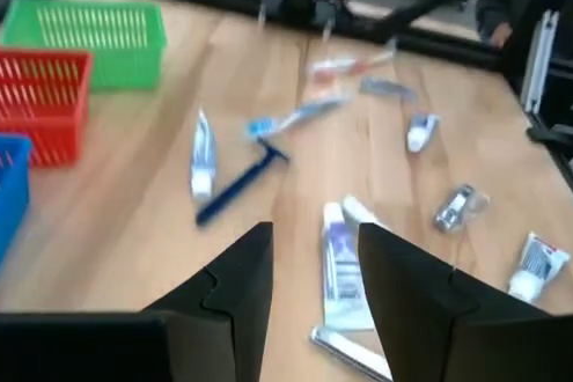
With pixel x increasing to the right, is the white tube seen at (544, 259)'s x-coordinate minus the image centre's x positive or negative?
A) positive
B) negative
A) positive
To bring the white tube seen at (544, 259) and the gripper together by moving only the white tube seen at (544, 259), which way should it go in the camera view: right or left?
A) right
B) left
B) left
